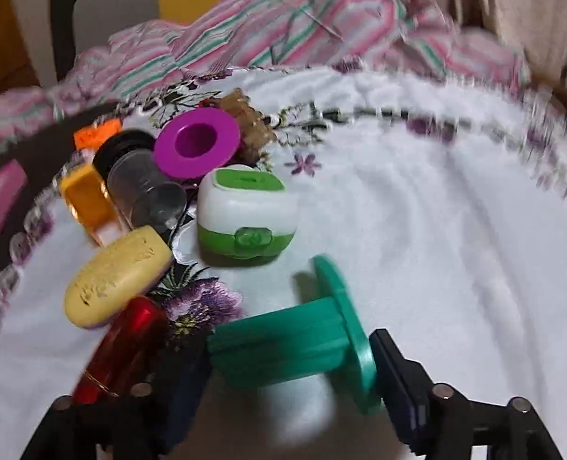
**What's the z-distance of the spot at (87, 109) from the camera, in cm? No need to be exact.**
Approximately 39 cm

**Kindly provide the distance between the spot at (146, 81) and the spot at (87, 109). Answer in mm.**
Approximately 167 mm

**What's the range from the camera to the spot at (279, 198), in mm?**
Approximately 140 mm

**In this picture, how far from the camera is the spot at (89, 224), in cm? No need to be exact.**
Approximately 16 cm

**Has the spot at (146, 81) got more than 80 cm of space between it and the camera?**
Nope

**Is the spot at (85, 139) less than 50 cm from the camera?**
Yep

